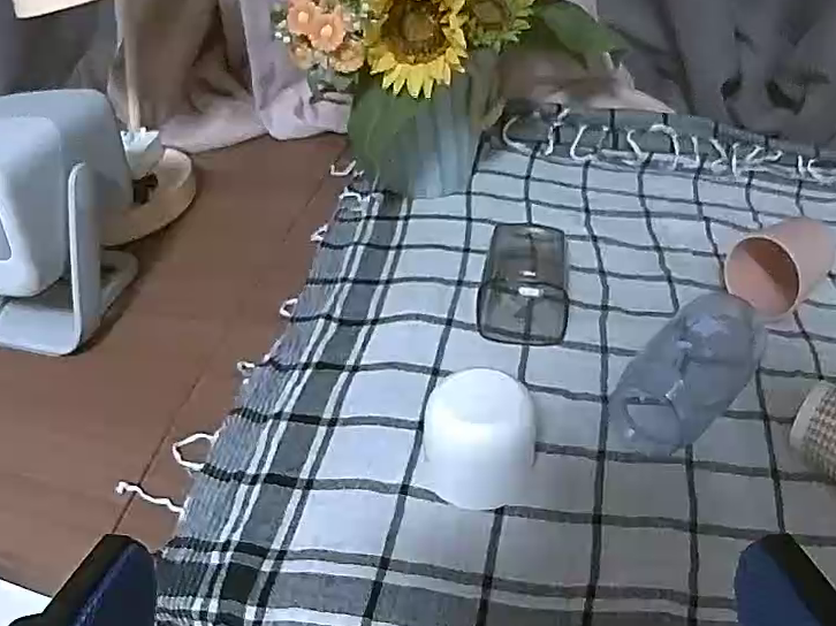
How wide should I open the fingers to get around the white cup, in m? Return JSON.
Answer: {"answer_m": 0.063}
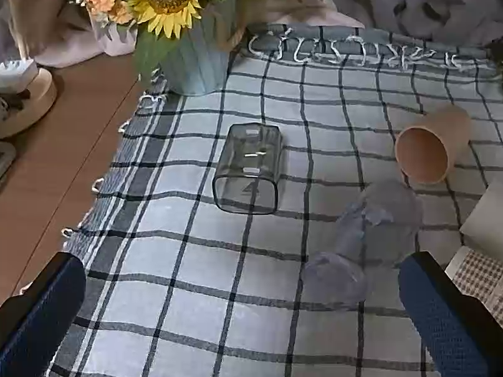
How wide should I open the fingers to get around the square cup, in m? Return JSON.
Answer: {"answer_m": 0.069}
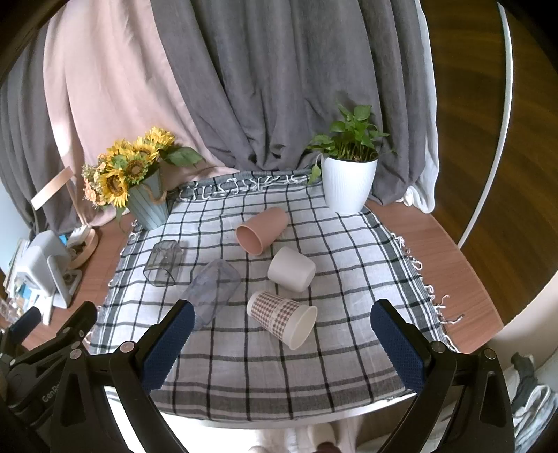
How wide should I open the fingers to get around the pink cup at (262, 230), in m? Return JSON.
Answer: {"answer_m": 0.066}
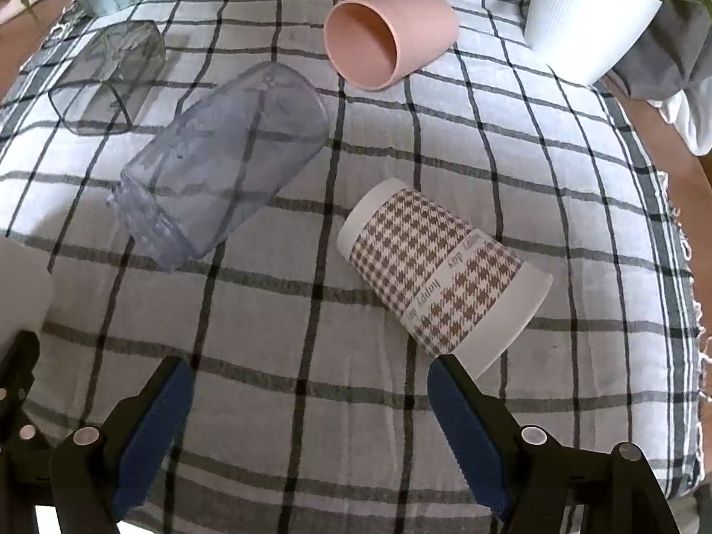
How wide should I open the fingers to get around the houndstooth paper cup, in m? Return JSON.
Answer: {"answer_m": 0.056}
